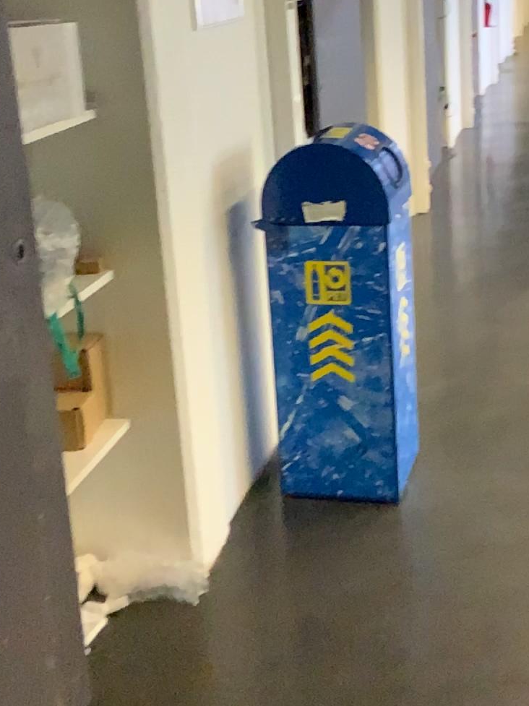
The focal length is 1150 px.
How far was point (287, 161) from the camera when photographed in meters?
3.17

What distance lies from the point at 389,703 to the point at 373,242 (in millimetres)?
1302

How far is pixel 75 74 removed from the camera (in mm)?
2673

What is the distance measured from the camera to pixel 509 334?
4.72 metres

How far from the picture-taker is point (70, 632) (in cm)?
269

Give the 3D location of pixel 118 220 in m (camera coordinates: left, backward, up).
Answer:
(0.36, -2.84, 0.33)

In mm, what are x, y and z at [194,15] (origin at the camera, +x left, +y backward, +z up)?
(194, -3114, 929)

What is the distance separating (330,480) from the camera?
11.3ft

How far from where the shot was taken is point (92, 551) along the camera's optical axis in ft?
9.87

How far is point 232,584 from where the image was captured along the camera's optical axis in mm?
3089

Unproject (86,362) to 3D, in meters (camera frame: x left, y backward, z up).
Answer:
(0.44, -2.88, -0.02)

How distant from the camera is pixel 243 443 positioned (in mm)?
3753

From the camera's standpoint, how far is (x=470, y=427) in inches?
154
